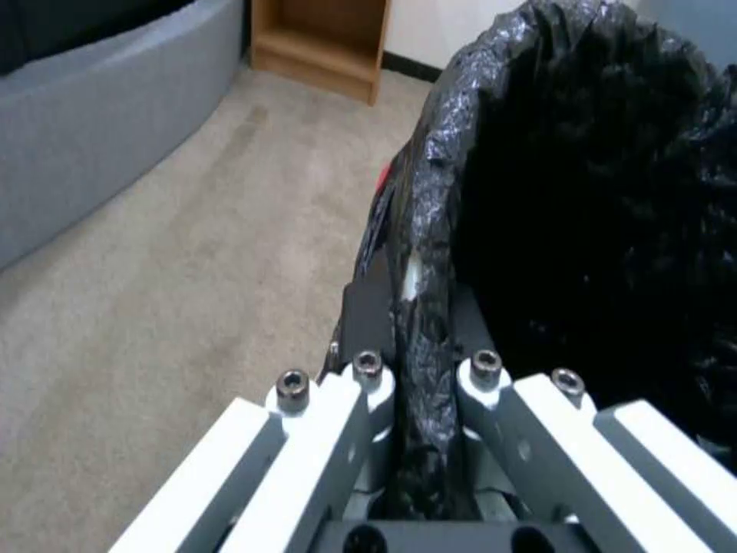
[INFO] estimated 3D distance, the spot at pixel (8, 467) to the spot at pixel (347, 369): 0.47 m
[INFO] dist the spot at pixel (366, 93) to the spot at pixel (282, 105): 0.27 m
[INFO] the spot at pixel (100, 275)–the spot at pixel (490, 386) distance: 0.62 m
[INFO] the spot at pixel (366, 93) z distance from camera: 1.14 m
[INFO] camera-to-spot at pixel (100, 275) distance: 0.54 m
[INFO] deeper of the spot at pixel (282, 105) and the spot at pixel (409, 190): the spot at pixel (282, 105)
